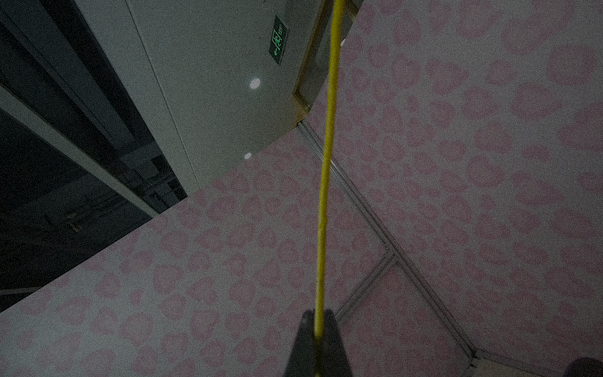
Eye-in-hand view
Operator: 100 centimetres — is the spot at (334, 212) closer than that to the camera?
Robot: Yes.
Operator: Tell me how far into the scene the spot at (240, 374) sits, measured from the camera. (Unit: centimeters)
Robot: 64.5 centimetres.
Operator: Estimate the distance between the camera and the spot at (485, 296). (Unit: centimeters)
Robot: 64.1 centimetres.
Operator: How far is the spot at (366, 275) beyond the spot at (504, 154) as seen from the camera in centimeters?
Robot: 36.2 centimetres.
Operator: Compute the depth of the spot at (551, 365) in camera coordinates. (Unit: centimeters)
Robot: 57.5 centimetres.
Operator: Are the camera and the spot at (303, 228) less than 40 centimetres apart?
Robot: No.
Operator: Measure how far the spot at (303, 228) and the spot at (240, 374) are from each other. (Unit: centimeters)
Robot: 40.2 centimetres.
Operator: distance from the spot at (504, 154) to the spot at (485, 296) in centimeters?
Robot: 41.9 centimetres.
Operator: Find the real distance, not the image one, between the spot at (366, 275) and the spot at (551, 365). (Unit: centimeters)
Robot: 49.8 centimetres.
